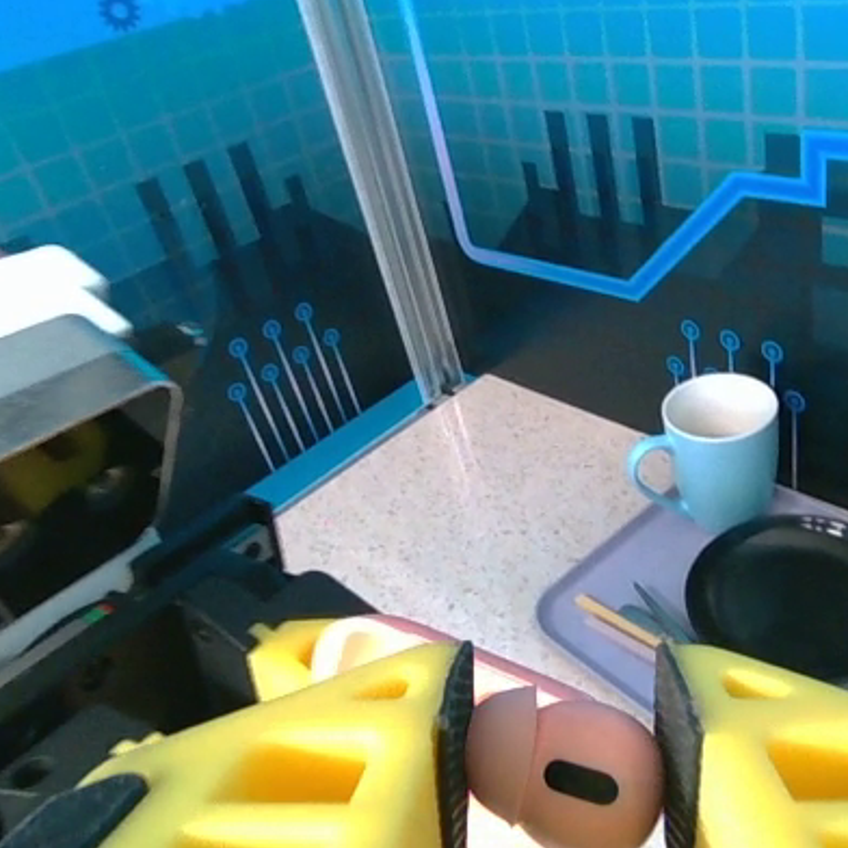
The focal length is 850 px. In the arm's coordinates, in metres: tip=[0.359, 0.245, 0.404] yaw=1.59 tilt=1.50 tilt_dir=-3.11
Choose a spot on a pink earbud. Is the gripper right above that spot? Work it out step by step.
Pink earbud: at (572, 773)
Spot straight below the gripper: (565, 686)
Error right in the picture ≈ 0.001 m
Error up in the picture ≈ -0.010 m
Picture right, in the arm's axes = (cos(yaw), sin(yaw)) = (cos(1.59), sin(1.59)) = (-0.019, 1.000)
Picture up, in the arm's axes = (-sin(yaw), cos(yaw)) = (-1.000, -0.019)
Move = error right × picture right + error up × picture up = 0.001 × (-0.019, 1.000) + (-0.010) × (-1.000, -0.019) = (0.010, 0.001) m
Target = tip + move = (0.359, 0.245) + (0.010, 0.001) = (0.369, 0.246) m
Distance to move = √(0.010² + 0.001²) = 0.010 m
Lined up (within 0.02 m)? 0.010 < 0.02, so yes
